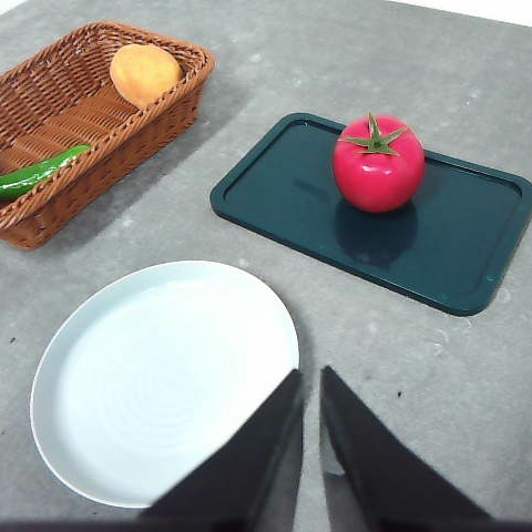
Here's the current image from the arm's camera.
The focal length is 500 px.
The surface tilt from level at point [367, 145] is 14 degrees.
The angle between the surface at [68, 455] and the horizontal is 44 degrees.
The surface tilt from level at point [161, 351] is 1 degree.
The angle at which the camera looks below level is 51 degrees.
